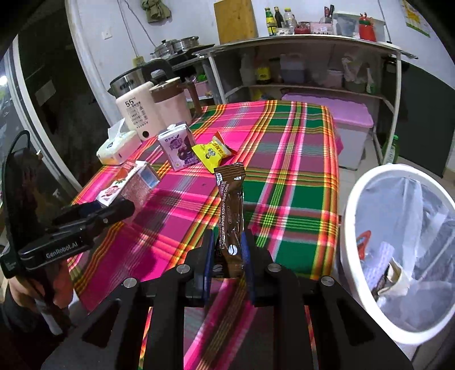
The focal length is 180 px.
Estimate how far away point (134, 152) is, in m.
0.42
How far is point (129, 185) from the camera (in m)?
0.17
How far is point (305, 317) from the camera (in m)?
0.04
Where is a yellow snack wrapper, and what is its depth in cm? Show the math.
Pixel: (210, 153)
Endpoints: (201, 161), (223, 141)
Size in the image = √((223 - 201)² + (161 - 141)²) = 30 px
Actual size ≈ 4.7 cm
Depth = focal length · actual size / size in the image = 180 · 4.7 / 30 = 28.2 cm
